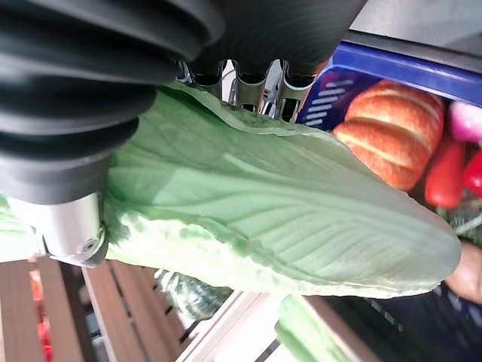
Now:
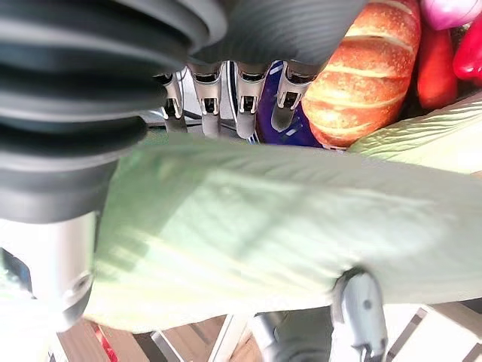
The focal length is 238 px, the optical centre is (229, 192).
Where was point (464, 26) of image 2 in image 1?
[479, 143]
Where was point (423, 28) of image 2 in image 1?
[444, 134]
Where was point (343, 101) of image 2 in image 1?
hidden
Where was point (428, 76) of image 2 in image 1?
[438, 176]
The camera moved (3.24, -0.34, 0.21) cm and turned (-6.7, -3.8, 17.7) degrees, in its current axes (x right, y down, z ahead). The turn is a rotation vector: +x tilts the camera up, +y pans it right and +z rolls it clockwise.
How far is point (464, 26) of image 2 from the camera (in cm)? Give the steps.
Match in image 1: (479, 143)
Lens distortion: too large to triangulate
Depth by eye ≈ 26.9 cm
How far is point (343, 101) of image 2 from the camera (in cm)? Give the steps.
Match in image 1: hidden, so can't triangulate
Depth by eye ≈ 31.1 cm
